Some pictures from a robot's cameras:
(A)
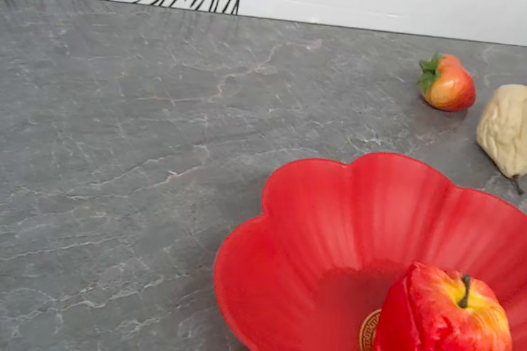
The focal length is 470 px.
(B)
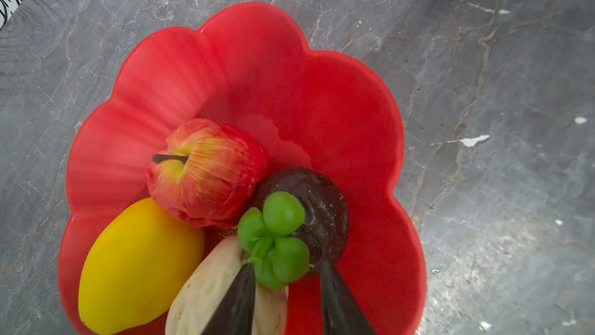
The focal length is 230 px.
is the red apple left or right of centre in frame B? left
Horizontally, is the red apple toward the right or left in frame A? right
